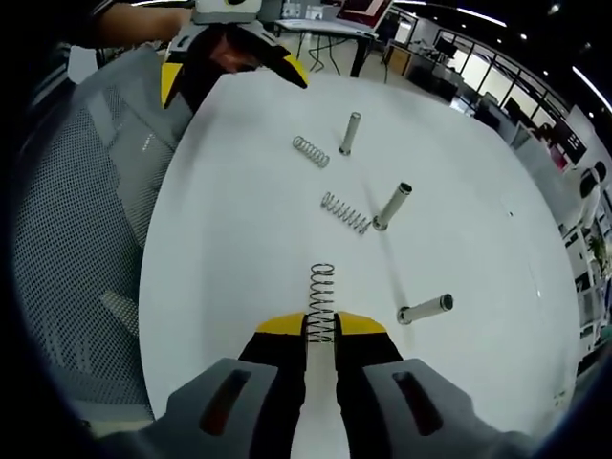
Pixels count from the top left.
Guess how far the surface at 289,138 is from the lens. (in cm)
25.1 centimetres.
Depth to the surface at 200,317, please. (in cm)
Maybe 12.7 centimetres.
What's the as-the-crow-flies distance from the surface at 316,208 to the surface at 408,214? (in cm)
Straight line: 10.5 centimetres.
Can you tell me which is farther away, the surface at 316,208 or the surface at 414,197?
The surface at 414,197 is further away.
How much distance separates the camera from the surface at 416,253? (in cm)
18.5 centimetres or so.
